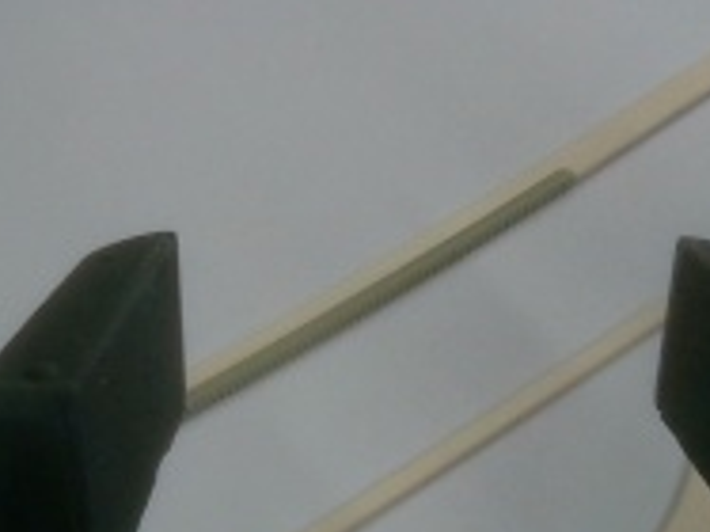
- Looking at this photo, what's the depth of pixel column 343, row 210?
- Roughly 25.9 cm
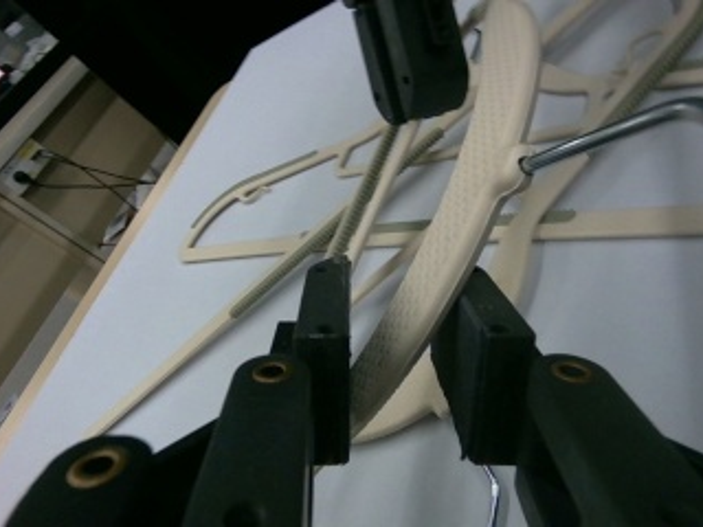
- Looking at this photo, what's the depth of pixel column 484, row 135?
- Roughly 8.8 cm
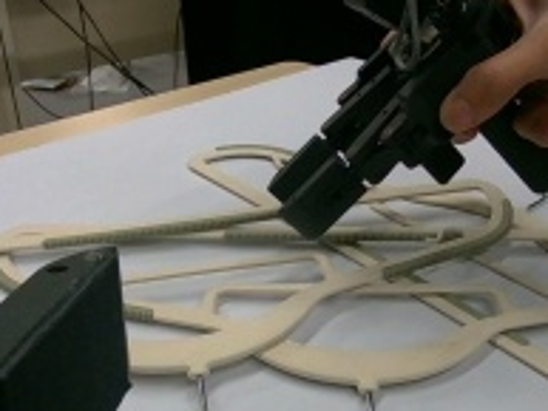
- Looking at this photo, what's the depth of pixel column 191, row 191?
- Roughly 43.3 cm
